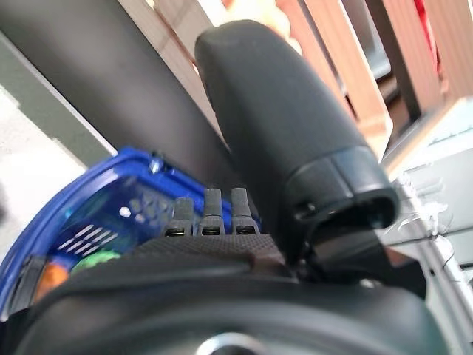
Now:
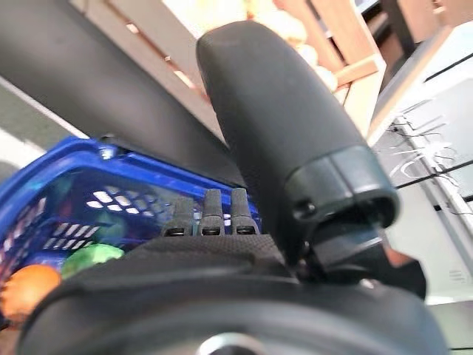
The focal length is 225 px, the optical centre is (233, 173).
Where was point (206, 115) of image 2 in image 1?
hidden
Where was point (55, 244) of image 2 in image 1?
[71, 245]
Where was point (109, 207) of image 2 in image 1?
[136, 215]
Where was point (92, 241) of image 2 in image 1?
[106, 248]
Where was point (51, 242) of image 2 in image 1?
[68, 243]
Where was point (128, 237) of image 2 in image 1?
hidden
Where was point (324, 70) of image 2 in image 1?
hidden
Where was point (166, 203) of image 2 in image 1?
hidden
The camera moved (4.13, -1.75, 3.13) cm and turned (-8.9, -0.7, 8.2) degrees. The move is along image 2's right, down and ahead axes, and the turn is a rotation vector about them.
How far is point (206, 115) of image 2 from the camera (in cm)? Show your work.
Same point in image 1: hidden, so can't triangulate
Depth ≈ 33.0 cm
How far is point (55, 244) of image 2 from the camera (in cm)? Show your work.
Same point in image 1: (71, 245)
Lens distortion: small
With the camera's turn undone = (71, 245) rotated by (8.9, 0.7, -8.2) degrees = (91, 228)
Disparity in x = 91 − 55 = 36 px
Pixels from centre = 91 − 233 = -142 px
Depth = (focal length × move right − pixels from centre × move ahead) / disparity = (225 × 4.13 − (-142) × 3.13) / 36 = (929.25 − (-444.46)) / 36 = 1373.71 / 36 = 38.2 cm
